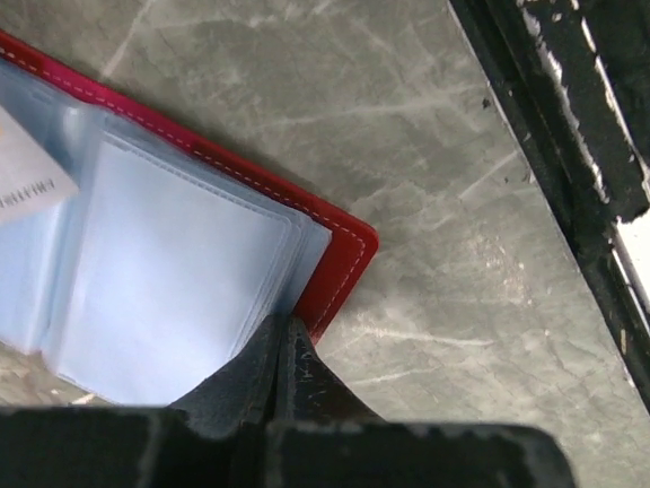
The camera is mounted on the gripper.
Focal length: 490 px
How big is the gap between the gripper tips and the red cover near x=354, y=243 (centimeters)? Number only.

3.4

